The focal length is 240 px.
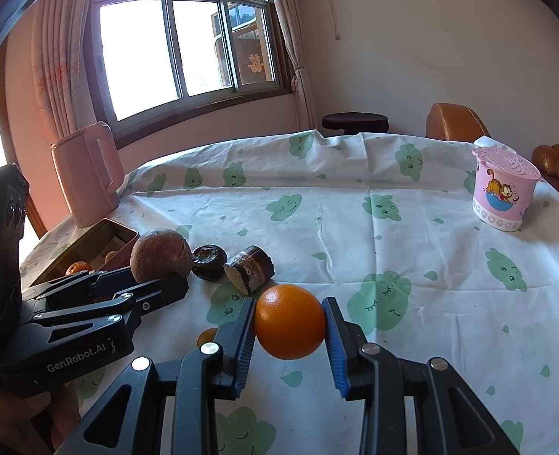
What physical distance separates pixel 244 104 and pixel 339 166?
1.645 metres

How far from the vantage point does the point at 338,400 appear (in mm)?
107

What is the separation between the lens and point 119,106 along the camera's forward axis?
3.217 ft

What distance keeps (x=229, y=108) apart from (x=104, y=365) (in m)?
1.798

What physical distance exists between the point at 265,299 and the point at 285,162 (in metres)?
0.296

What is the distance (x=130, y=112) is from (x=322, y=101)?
1.909 m

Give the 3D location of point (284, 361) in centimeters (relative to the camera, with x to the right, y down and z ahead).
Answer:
(0.3, 8.8, 13.7)

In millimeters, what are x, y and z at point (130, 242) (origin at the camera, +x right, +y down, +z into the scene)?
(-157, 13, 211)

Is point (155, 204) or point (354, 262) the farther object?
point (155, 204)

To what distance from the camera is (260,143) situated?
0.396m

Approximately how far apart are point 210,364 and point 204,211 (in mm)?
289

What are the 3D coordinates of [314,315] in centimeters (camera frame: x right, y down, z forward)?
(1.6, 3.9, 10.0)

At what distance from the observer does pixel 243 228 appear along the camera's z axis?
0.914ft

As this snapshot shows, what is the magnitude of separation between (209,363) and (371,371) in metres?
0.054

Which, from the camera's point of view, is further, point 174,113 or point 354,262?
point 174,113

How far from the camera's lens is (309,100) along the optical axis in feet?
6.863

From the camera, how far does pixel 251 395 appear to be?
0.392 ft

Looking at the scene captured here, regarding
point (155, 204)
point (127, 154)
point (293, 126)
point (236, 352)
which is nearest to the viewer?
point (236, 352)

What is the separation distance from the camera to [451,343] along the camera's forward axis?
0.381 ft

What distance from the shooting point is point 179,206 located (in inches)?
14.25

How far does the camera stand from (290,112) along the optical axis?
7.052ft

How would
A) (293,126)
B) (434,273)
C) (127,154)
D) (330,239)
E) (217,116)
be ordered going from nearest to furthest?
(434,273) → (330,239) → (127,154) → (217,116) → (293,126)

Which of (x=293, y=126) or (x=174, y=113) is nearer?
(x=174, y=113)
